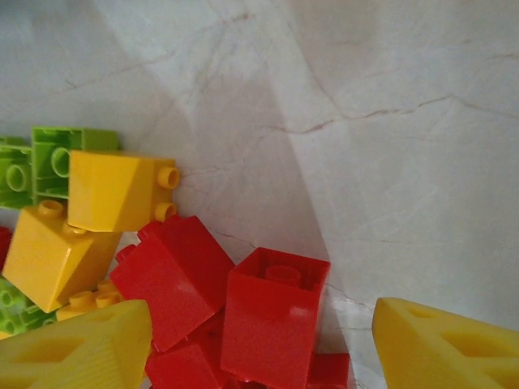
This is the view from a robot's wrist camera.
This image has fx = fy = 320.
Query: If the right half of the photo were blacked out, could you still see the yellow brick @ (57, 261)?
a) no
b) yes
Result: b
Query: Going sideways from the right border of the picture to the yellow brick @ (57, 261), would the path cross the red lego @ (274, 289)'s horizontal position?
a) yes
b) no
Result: a
